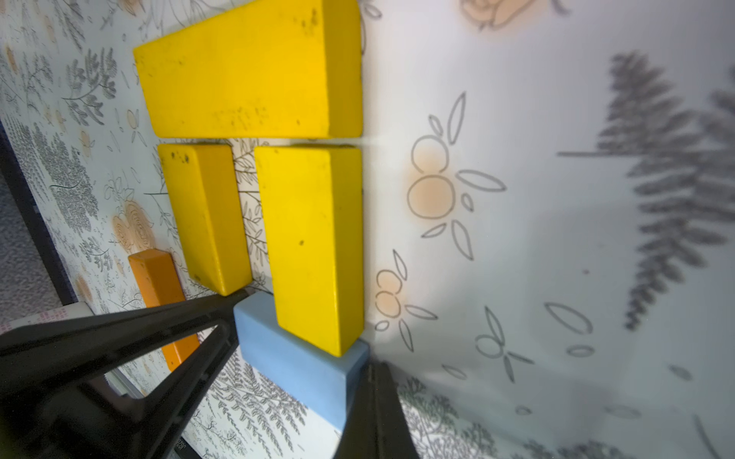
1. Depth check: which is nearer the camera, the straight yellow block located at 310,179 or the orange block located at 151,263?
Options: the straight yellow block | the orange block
the straight yellow block
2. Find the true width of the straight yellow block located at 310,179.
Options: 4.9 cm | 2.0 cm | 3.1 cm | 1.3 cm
3.1 cm
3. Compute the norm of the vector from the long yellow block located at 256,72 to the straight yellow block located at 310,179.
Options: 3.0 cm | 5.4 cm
3.0 cm
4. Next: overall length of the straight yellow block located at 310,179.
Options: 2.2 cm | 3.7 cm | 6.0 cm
6.0 cm
